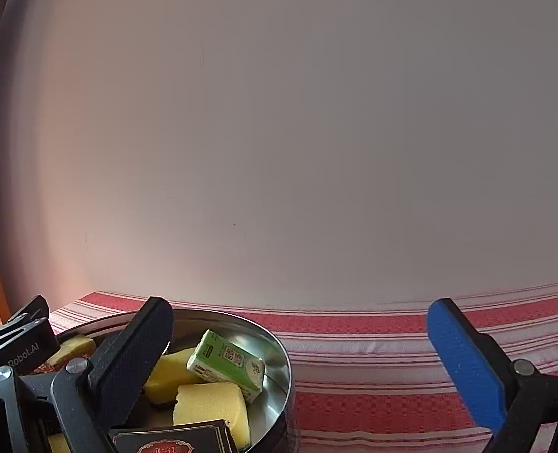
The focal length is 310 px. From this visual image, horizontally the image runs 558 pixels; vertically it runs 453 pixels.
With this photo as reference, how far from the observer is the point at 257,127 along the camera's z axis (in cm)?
44.9

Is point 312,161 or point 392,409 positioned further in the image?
point 312,161

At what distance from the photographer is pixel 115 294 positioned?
58.0 cm

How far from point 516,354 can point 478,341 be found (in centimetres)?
28.9

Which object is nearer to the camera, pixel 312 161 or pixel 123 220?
pixel 312 161

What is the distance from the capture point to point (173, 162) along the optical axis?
49.5 cm

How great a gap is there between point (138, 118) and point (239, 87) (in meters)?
0.204

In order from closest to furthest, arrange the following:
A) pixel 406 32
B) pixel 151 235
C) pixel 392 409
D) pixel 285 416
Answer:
pixel 285 416 → pixel 392 409 → pixel 406 32 → pixel 151 235

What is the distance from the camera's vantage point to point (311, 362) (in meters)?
0.329

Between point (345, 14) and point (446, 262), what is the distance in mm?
408

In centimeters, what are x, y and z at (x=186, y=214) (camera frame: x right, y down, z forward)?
(-15.6, -1.8, 50.8)

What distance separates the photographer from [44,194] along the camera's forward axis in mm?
605

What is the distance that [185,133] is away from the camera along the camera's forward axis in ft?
1.575

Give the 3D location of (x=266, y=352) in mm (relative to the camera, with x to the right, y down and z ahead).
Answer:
(-13, 118, 274)

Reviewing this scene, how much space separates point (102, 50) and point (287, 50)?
40.7cm

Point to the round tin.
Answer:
(283, 361)

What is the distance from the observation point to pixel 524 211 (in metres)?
0.371

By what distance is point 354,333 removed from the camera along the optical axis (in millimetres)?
380
